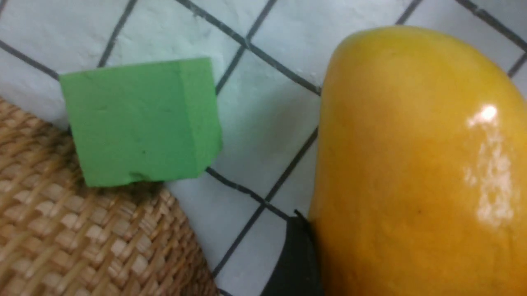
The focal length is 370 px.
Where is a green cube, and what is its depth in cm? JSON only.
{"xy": [139, 123], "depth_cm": 10.0}
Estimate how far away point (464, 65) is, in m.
0.079
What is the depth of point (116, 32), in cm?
12.8
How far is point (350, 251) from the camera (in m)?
0.084
